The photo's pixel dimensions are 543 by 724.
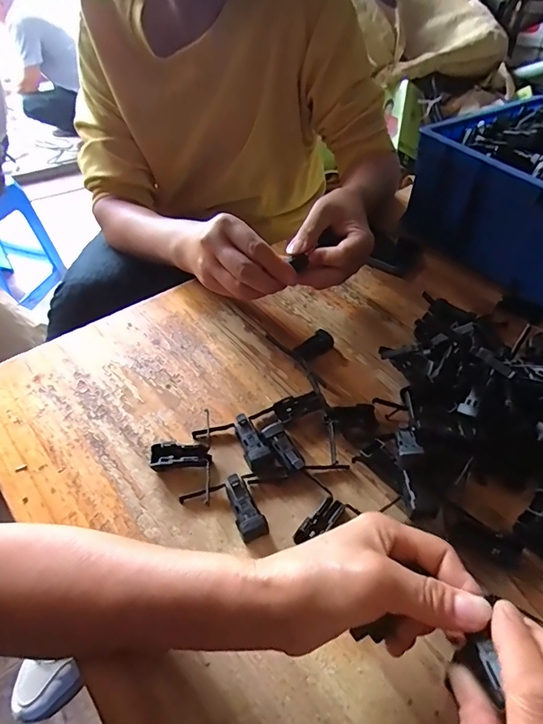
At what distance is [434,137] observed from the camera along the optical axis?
1.669 ft

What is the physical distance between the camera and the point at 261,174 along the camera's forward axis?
64.8 cm

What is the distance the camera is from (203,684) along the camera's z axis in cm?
25.9

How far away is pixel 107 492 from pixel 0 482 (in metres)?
0.085

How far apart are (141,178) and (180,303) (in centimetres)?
25.9

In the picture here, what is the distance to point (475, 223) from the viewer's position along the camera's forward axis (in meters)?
0.525

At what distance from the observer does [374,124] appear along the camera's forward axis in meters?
0.601

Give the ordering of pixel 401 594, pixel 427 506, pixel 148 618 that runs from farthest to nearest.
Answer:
pixel 427 506
pixel 148 618
pixel 401 594

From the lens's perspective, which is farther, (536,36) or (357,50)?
(536,36)

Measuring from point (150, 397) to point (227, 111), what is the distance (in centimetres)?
43.9

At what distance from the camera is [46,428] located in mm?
367

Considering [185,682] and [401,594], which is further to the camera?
[185,682]

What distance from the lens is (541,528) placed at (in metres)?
0.320

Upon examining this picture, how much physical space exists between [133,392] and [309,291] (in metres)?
0.233

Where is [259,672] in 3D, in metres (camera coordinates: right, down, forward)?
(-0.008, 0.190, 0.267)

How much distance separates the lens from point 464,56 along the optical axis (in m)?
1.326

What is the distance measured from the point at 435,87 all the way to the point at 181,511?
147.5 cm

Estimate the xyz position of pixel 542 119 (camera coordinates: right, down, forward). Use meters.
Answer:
(0.313, -0.280, 0.502)

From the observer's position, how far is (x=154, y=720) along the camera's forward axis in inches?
9.75

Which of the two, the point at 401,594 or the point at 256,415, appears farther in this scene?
the point at 256,415

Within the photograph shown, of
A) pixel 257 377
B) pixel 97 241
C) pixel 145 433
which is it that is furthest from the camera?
pixel 97 241

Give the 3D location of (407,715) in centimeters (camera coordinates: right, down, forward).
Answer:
(8.0, 20.7, 25.7)

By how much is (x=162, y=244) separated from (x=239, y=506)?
322 millimetres
